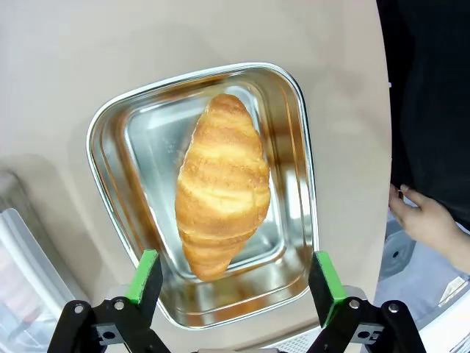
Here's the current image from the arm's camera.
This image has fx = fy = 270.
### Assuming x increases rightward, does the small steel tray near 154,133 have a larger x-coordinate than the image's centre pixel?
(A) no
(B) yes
A

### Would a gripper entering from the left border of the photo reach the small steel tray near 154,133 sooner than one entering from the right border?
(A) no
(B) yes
B

